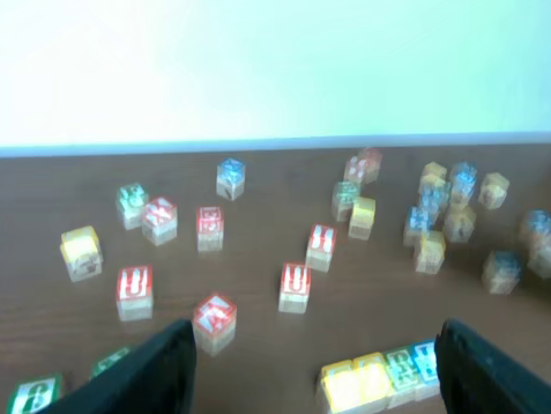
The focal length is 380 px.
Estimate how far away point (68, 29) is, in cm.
48.2
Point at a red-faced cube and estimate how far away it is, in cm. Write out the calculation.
Pixel: (296, 275)
Opposite edges: (292, 313), (297, 264)
Span in pixels = sqrt((297 - 292)^2 + (313 - 264)^2) = 49 px
Physical span ≈ 5.2 cm
Depth = focal length * physical span / span in pixels = 380 * 5.2 / 49 = 40.3 cm
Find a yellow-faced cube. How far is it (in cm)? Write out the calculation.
Pixel: (81, 244)
Opposite edges: (74, 231), (90, 277)
Span in pixels = sqrt((90 - 74)^2 + (277 - 231)^2) = 49 px
Physical span ≈ 5.2 cm
Depth = focal length * physical span / span in pixels = 380 * 5.2 / 49 = 40.3 cm
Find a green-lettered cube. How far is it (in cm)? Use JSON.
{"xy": [37, 393], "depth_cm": 27.4}
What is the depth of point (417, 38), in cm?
65.6
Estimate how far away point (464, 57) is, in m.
0.713
